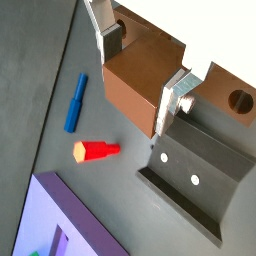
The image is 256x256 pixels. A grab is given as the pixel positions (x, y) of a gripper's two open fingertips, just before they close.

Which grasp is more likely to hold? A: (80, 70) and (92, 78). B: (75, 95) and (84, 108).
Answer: B

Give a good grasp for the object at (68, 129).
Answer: [[64, 120], [88, 110]]

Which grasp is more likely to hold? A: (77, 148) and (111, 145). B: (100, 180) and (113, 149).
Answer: A

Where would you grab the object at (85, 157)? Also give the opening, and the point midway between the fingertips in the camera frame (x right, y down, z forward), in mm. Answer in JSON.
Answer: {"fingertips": [[93, 131], [94, 169]], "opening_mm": 43, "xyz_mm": [-48, 24, 240]}

